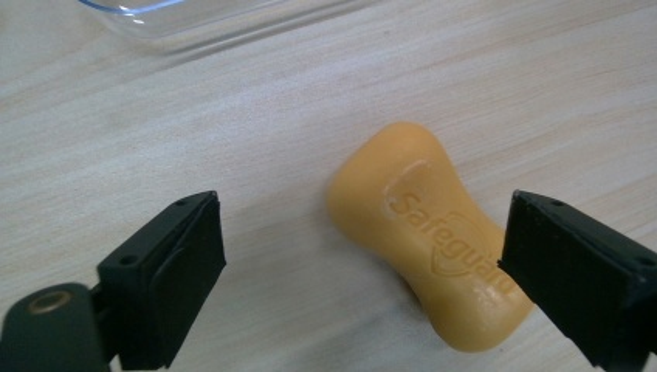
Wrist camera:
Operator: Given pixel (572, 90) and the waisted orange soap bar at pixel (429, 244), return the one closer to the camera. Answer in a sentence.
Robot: Comparing pixel (572, 90) and the waisted orange soap bar at pixel (429, 244), the smaller distance from the camera belongs to the waisted orange soap bar at pixel (429, 244).
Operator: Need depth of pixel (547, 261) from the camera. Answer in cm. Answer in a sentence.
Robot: In this image, the depth of pixel (547, 261) is roughly 7.7 centimeters.
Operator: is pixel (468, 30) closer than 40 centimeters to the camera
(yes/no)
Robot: Yes.
